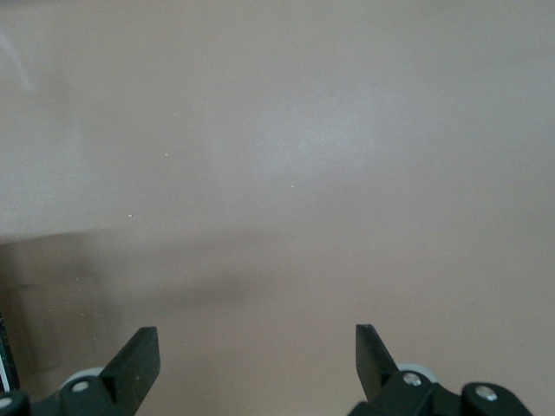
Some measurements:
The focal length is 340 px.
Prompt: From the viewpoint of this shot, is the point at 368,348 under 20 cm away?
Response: Yes

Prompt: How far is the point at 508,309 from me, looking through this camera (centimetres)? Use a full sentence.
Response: From where the picture was taken, the point at 508,309 is about 67.2 cm away.

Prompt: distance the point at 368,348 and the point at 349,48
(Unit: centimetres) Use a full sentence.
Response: The real-world distance between the point at 368,348 and the point at 349,48 is approximately 60.8 cm.

